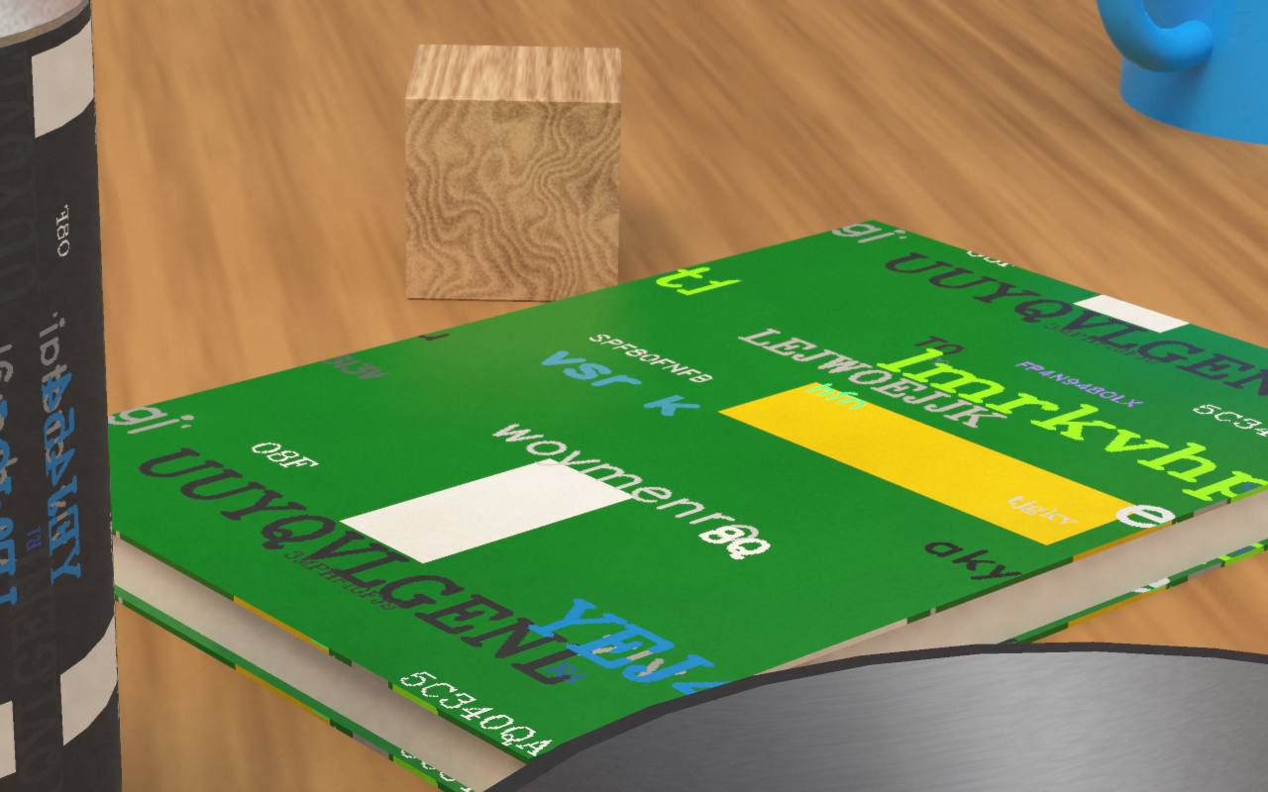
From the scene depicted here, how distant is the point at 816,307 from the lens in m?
0.572

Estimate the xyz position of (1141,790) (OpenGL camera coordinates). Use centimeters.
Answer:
(6.3, -4.9, -39.2)

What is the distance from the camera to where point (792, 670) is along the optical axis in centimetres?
39.7

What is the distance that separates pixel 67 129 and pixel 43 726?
65mm

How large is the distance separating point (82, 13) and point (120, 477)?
0.558ft

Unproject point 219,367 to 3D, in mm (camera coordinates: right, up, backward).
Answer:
(-75, 5, -569)

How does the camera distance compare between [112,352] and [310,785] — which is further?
[112,352]

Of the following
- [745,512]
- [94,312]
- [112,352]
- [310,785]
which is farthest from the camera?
[112,352]

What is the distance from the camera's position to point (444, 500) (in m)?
0.481

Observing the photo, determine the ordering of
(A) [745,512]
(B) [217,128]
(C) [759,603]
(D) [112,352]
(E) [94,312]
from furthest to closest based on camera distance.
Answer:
(B) [217,128]
(D) [112,352]
(A) [745,512]
(C) [759,603]
(E) [94,312]

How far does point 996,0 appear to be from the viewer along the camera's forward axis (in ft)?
2.809

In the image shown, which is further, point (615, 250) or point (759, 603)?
point (615, 250)

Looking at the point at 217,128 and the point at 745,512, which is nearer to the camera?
the point at 745,512

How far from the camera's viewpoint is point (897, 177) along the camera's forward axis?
0.693 meters

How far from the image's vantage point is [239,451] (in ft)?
1.636

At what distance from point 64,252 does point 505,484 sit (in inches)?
6.60

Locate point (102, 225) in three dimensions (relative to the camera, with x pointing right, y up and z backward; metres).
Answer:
(-0.109, 0.035, -0.648)

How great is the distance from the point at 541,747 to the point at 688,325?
16.9cm

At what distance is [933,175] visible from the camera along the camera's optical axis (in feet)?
2.281

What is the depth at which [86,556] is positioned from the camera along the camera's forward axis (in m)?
0.342

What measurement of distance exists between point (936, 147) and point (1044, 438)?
0.705 ft

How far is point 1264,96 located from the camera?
2.366ft

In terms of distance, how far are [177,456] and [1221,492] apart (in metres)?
0.163
